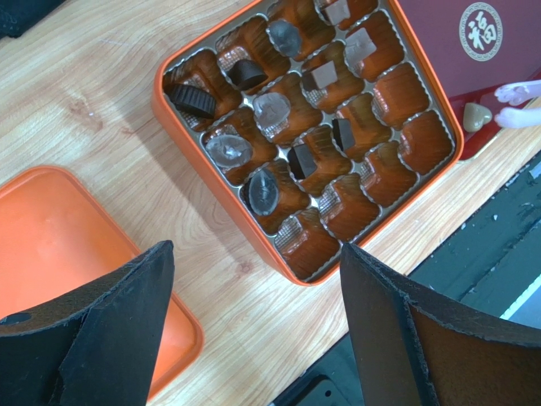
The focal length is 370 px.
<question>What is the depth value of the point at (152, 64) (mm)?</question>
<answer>268 mm</answer>
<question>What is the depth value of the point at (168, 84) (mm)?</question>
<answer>241 mm</answer>
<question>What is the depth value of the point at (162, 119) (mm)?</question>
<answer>255 mm</answer>
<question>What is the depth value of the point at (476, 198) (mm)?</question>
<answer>386 mm</answer>
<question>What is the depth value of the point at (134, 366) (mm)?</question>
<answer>99 mm</answer>
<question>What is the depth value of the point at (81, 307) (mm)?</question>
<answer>79 mm</answer>
